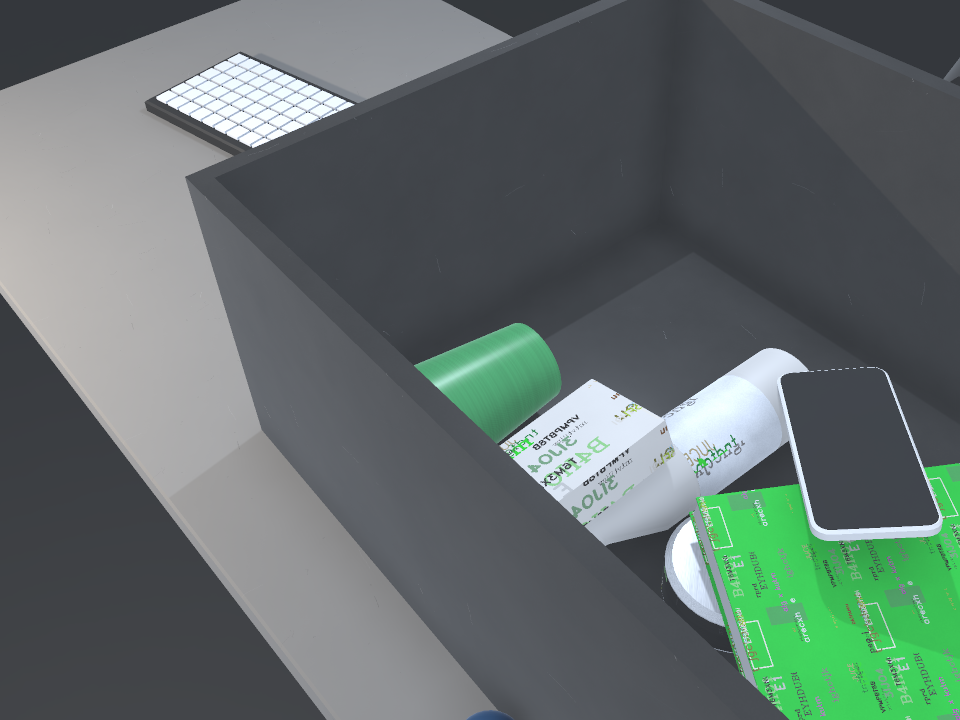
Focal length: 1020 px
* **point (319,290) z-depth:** 507 millimeters
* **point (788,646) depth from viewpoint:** 539 millimeters
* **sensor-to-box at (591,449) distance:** 599 millimeters
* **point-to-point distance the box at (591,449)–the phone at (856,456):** 153 millimeters
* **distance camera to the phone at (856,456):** 590 millimeters
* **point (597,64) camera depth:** 730 millimeters
